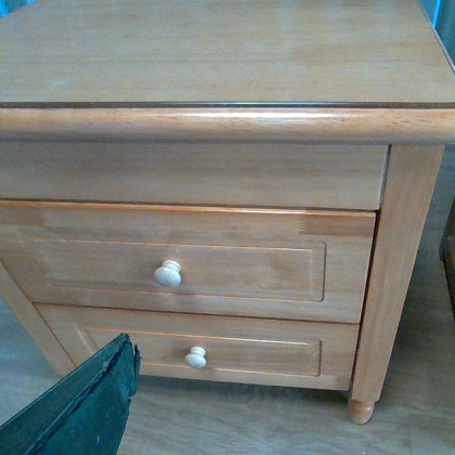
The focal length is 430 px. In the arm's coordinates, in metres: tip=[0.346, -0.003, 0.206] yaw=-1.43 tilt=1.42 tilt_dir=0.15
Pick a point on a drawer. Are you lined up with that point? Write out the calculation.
Drawer: at (180, 259)
Where the gripper would land if lowered vertically: below the image
Offset right in the image ≈ -0.104 m
Offset up in the image ≈ 0.246 m
Image right, in the arm's axes = (cos(yaw), sin(yaw)) = (cos(-1.43), sin(-1.43)) = (0.140, -0.990)
Image up, in the arm's axes = (-sin(yaw), cos(yaw)) = (0.990, 0.140)
Move = offset right × image right + offset up × image up = -0.104 × (0.140, -0.990) + 0.246 × (0.990, 0.140) = (0.229, 0.137) m
Goal = tip + move = (0.346, -0.003) + (0.229, 0.137) = (0.575, 0.134) m
Distance to move = √(0.229² + 0.137²) = 0.267 m
Lined up (within 0.02 m)? 0.267 ≥ 0.02, so no
